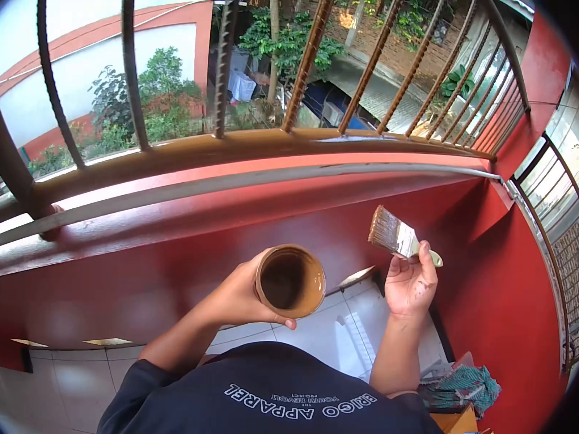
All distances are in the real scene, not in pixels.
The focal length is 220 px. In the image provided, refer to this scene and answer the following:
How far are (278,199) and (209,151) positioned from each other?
0.439 feet

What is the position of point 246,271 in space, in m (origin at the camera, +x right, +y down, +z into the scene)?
(-0.054, 0.069, 0.271)

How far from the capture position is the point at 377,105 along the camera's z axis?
206.73 inches

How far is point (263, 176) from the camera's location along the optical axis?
12.82 inches

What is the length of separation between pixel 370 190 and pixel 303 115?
7.216 metres

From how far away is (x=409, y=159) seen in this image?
0.490 meters

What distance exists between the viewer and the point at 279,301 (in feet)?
1.035

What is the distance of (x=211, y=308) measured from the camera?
259 millimetres

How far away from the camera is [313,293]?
0.274 metres

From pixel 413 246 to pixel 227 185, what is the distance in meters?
0.283

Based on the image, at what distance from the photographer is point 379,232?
269mm

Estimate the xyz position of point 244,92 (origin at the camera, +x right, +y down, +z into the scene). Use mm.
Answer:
(-1345, -4007, 6234)

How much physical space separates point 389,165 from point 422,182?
0.158 meters

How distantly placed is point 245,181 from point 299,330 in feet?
4.406

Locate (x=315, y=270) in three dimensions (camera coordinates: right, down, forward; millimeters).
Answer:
(34, 68, 279)

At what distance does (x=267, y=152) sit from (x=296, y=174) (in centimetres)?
6.9

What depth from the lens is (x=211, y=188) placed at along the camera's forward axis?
0.302 meters

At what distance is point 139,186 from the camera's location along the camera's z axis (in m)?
0.269
